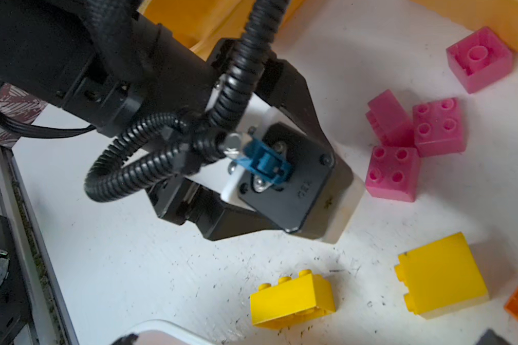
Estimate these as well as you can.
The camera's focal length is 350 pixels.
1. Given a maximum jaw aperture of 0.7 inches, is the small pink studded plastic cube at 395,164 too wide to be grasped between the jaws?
yes
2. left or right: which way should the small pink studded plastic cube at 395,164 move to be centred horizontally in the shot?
left
